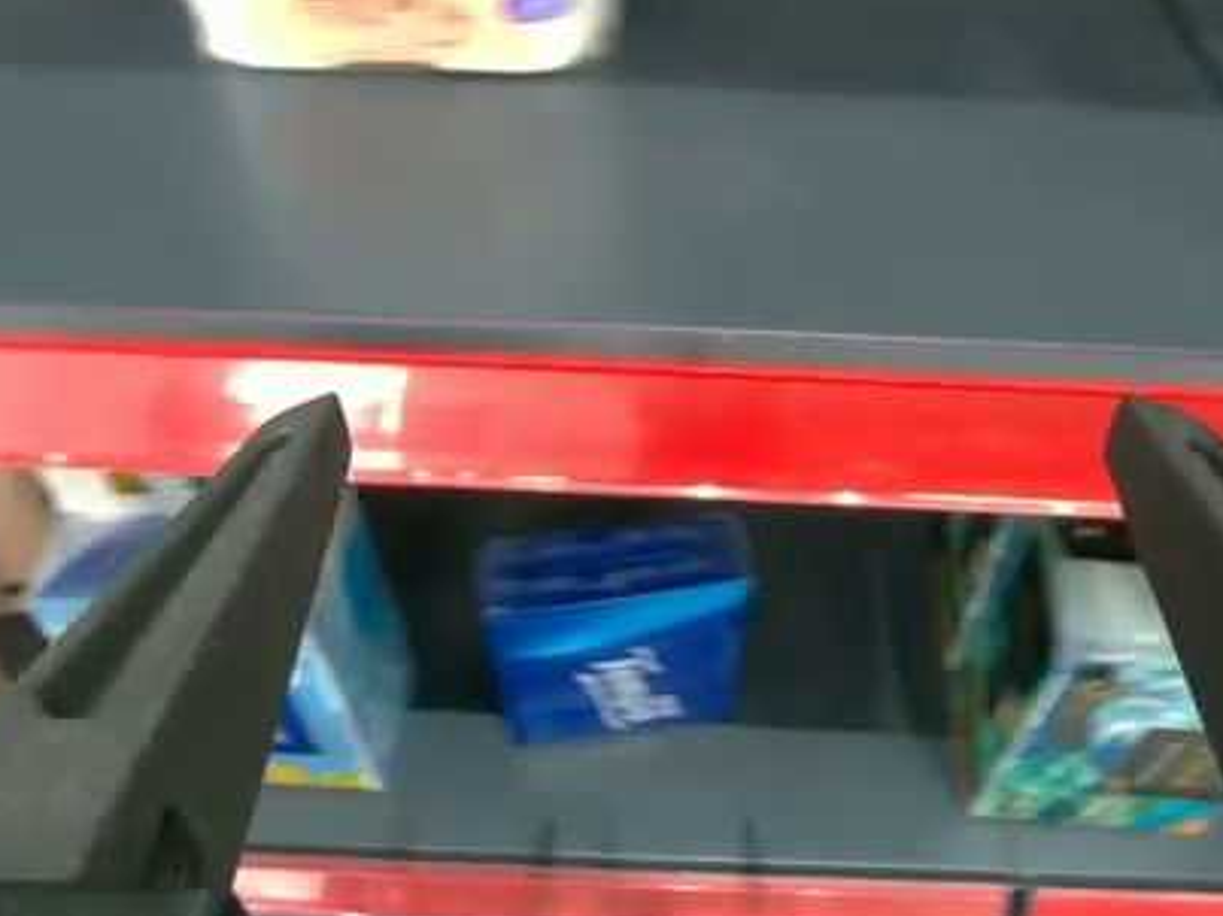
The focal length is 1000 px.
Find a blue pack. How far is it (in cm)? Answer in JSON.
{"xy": [611, 602], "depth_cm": 51.4}
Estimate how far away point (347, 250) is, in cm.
28.9
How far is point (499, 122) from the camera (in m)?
0.339
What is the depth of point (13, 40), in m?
0.383
